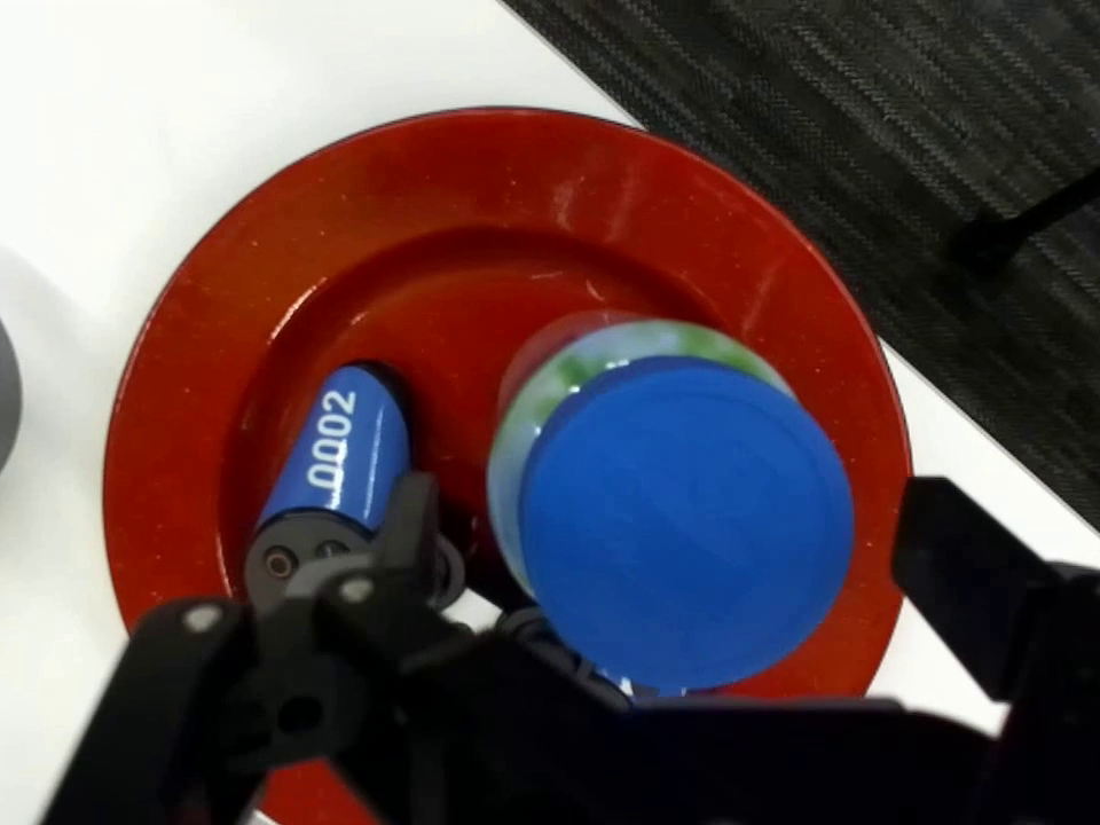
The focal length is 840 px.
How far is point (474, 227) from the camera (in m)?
0.264
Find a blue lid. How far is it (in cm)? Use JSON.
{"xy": [683, 500], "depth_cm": 14.4}
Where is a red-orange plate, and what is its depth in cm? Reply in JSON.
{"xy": [480, 221], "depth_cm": 26.3}
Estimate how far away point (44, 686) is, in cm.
30.5
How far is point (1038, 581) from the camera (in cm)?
12.4
